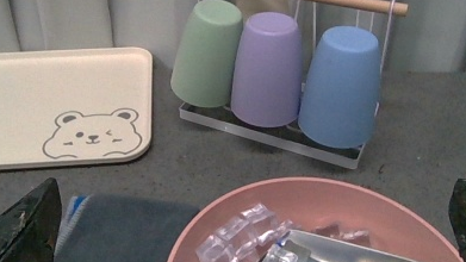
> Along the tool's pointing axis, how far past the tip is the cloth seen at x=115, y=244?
approx. 22.1 cm
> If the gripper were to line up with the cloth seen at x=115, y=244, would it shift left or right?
left
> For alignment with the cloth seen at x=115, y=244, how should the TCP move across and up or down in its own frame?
9.1 cm to the left, 26.9 cm down
